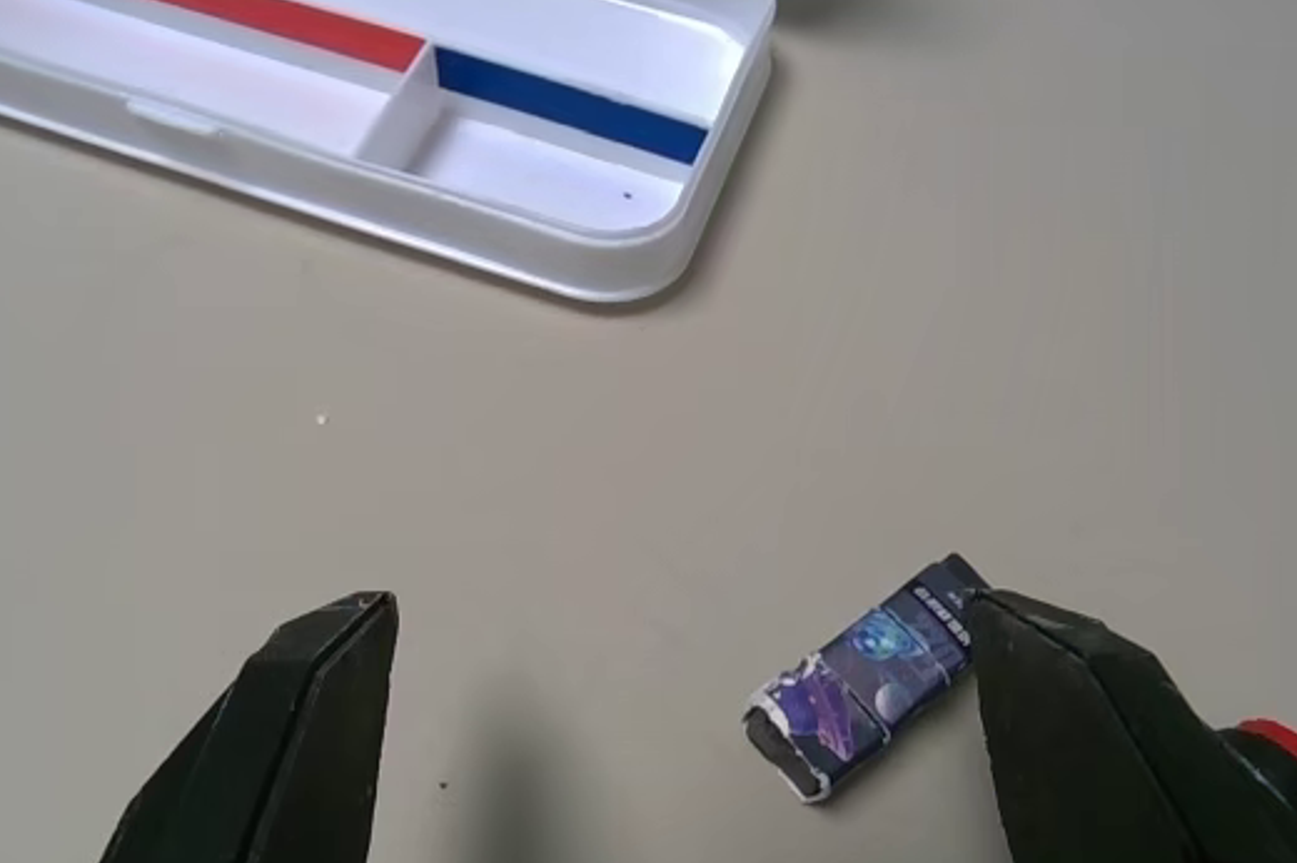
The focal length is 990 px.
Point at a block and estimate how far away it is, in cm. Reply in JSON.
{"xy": [869, 679], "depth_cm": 14.7}
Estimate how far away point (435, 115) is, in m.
0.204
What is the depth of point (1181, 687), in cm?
16.0
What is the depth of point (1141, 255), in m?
0.195
